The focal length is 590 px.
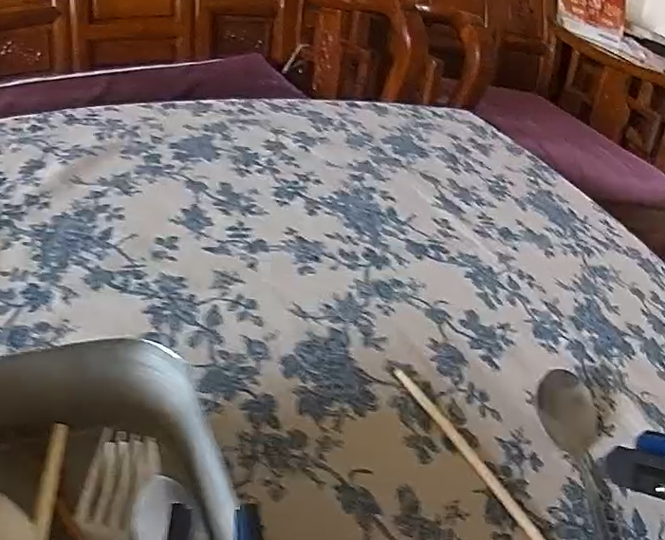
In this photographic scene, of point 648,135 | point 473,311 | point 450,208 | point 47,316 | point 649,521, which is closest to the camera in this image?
point 649,521

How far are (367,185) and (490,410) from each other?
0.885 feet

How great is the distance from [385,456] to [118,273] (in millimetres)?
199

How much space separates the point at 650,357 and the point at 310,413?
0.928ft

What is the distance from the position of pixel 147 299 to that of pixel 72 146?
0.264 m

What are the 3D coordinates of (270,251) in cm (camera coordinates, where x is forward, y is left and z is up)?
(40.2, 4.2, 1.3)

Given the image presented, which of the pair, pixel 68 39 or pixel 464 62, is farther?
pixel 68 39

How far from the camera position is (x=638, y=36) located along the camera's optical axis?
1.614 metres

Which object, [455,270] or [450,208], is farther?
[450,208]

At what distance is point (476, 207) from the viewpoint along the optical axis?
0.542 meters

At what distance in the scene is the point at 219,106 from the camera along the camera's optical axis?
0.650 meters

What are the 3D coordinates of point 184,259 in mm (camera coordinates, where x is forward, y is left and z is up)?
(382, 98, 8)

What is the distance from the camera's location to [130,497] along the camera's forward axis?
20.6 centimetres

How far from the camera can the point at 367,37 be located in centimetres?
95.2

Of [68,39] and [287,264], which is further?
[68,39]

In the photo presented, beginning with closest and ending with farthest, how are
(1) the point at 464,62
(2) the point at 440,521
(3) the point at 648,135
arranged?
(2) the point at 440,521, (1) the point at 464,62, (3) the point at 648,135

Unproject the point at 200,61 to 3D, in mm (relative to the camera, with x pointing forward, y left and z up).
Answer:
(1206, 267, 467)

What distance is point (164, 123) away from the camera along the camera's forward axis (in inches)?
23.01

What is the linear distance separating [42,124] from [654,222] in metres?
1.205

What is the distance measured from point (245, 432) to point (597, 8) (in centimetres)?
182.7

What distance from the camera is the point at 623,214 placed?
1.115 meters

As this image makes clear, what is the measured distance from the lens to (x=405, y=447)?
28.2cm

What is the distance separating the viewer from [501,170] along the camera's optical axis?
642 millimetres
